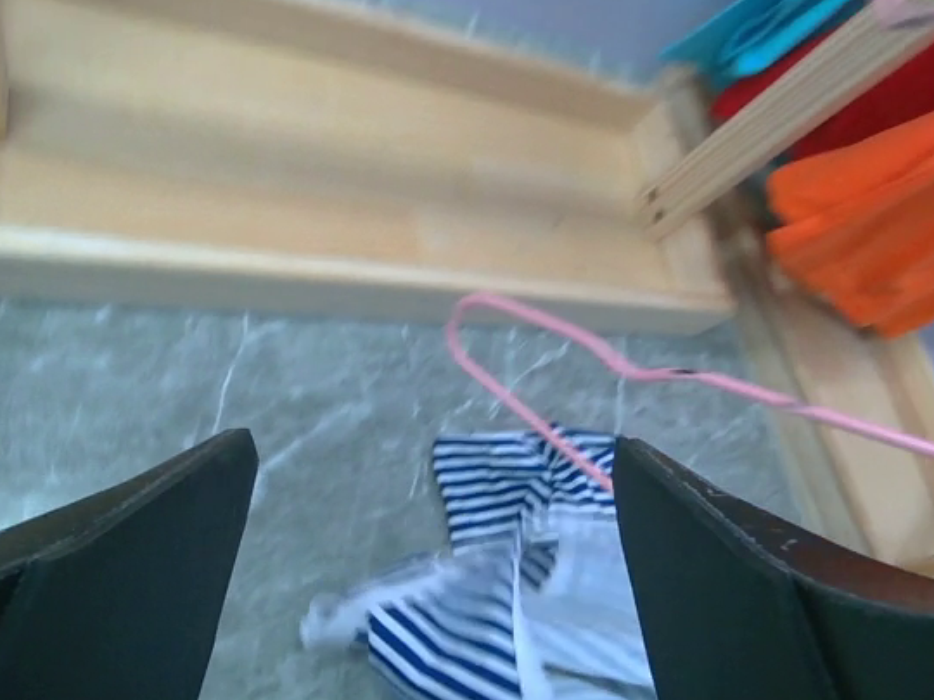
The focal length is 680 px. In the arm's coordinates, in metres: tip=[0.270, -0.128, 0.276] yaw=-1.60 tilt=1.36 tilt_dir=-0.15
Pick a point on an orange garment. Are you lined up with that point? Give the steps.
Orange garment: at (898, 230)
Where the gripper would land, going straight down: (213, 588)
Offset right in the image ≈ 0.375 m
Offset up in the image ≈ 0.235 m
Image right, in the arm's axes = (cos(yaw), sin(yaw)) = (cos(-1.60), sin(-1.60)) = (-0.029, -1.000)
Image up, in the arm's axes = (-sin(yaw), cos(yaw)) = (1.000, -0.029)
Move = offset right * image right + offset up * image up = 0.375 * (-0.029, -1.000) + 0.235 * (1.000, -0.029) = (0.224, -0.382) m
New position = tip + move = (0.270, -0.128) + (0.224, -0.382) = (0.494, -0.510) m
Distance to move = sqrt(0.224^2 + (-0.382)^2) = 0.443 m
Lined up (within 0.02 m)? 0.443 >= 0.02, so no
